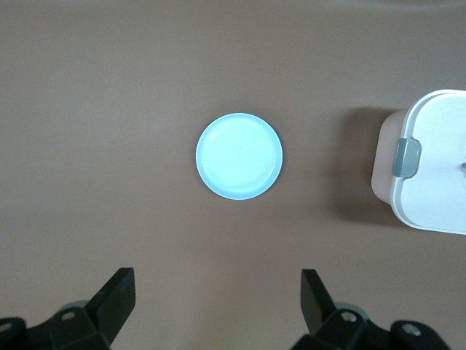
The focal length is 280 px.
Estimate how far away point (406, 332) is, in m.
0.094
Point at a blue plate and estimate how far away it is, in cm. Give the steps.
Pixel: (238, 152)
Edges: (196, 156), (282, 156)
Size in pixels = 282 − 196 = 86 px
Real size ≈ 18.6 cm
Depth = focal length × real size ÷ size in pixels = 280 × 18.6 ÷ 86 = 60.6 cm
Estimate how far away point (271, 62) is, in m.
0.597
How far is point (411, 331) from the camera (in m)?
0.094
